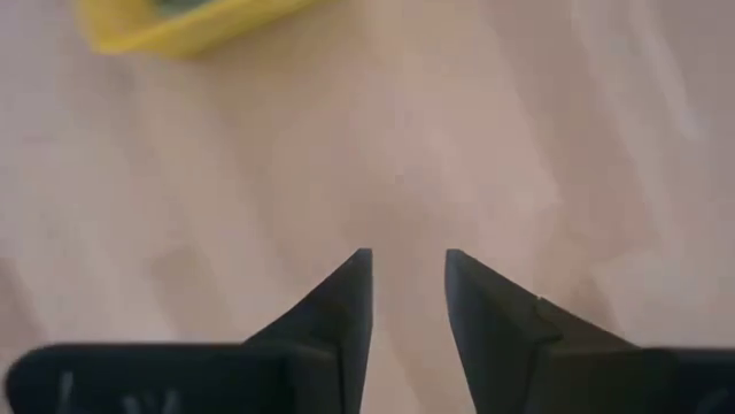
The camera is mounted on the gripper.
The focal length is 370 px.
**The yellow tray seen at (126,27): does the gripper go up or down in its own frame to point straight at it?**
Up.

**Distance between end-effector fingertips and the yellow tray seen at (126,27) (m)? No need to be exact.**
0.22 meters.

